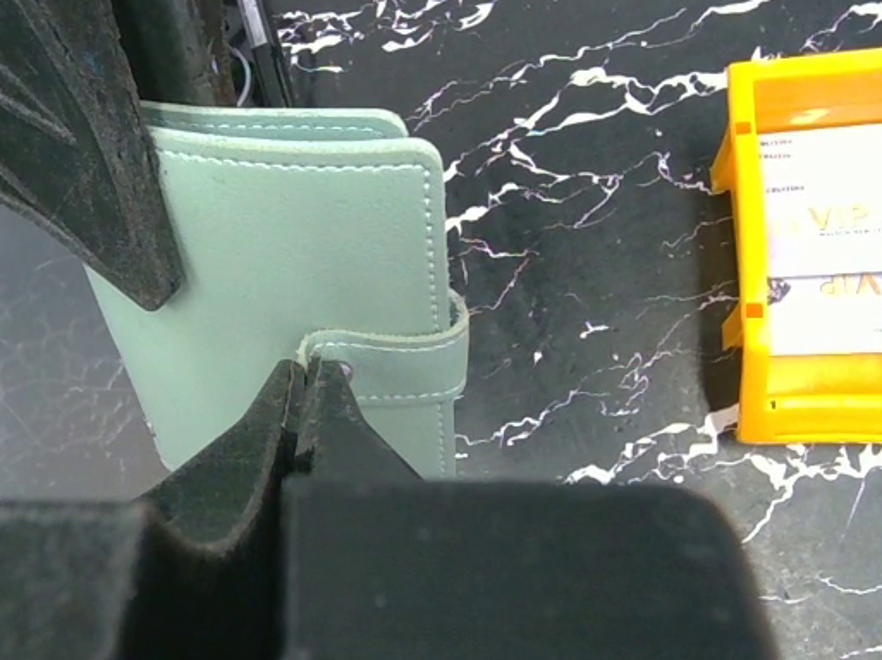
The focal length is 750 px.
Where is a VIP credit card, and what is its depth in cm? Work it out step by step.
Pixel: (843, 313)
Opposite edges: (860, 273), (863, 352)
Size in pixels = √((863 - 860)² + (352 - 273)²) = 79 px
Real size ≈ 4.1 cm
Distance from the camera = focal length × real size / size in pixels = 750 × 4.1 / 79 = 38.9 cm
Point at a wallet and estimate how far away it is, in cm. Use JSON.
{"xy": [300, 186], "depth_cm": 12.3}
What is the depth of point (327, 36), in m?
0.536
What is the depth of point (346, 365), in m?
0.141
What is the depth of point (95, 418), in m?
0.524
